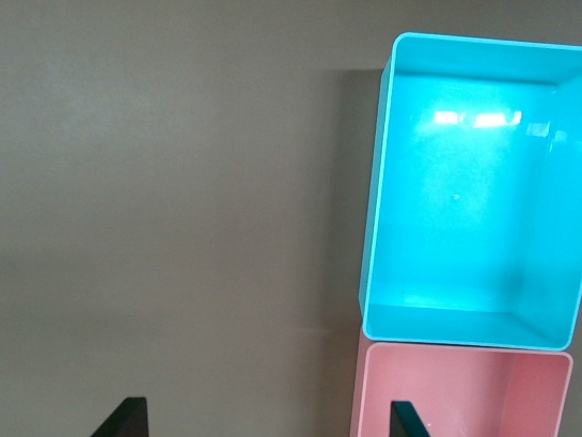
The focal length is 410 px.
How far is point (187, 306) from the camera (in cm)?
55.9
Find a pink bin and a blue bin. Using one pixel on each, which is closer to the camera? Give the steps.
Pink bin: at (487, 403), depth ≈ 58.6 cm
Blue bin: at (494, 138), depth ≈ 51.5 cm
Depths: 51.5 < 58.6
Closer: blue bin
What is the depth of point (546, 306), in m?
0.506
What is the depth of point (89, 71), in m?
0.498
